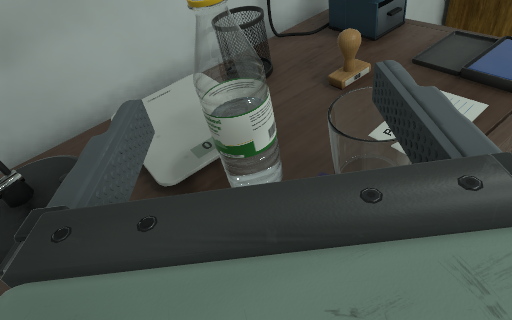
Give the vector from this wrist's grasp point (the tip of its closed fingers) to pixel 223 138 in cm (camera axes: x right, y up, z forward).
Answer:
(-3.1, -1.0, 14.0)

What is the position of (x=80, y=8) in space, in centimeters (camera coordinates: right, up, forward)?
(-24.8, 21.4, 46.3)

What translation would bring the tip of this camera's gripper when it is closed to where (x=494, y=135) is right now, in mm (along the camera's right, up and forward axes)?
(261, -3, 199)

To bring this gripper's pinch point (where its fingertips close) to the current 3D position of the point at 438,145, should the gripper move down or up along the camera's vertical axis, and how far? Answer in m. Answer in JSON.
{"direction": "down", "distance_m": 0.025}

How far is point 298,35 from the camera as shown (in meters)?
0.638

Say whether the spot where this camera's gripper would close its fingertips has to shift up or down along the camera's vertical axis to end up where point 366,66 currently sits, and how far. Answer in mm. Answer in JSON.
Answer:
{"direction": "up", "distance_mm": 107}

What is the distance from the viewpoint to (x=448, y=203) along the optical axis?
66 mm

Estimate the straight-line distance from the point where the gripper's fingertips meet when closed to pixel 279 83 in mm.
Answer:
376

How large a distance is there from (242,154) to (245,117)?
0.137 feet

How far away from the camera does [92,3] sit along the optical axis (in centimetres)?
46.9

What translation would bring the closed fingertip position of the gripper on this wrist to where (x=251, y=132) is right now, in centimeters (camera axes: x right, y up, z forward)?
(-0.5, -0.5, 13.4)

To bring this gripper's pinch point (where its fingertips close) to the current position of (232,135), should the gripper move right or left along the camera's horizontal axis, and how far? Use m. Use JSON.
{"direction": "left", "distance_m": 0.022}

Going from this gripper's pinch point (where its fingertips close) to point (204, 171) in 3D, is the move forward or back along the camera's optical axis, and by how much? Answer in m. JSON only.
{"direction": "forward", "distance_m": 0.243}

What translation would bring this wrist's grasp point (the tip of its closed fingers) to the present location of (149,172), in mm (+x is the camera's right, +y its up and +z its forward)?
(-139, -46, 262)

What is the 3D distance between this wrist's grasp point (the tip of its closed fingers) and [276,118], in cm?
29.8

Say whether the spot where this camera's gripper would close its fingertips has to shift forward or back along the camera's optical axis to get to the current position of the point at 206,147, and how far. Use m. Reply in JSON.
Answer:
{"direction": "forward", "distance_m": 0.248}

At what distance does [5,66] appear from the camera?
444mm

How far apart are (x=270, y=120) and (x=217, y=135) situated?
0.051 meters

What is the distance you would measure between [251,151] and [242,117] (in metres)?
0.040

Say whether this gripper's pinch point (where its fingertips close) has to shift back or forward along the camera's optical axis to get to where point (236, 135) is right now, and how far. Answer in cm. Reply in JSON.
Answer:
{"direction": "forward", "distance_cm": 13.3}
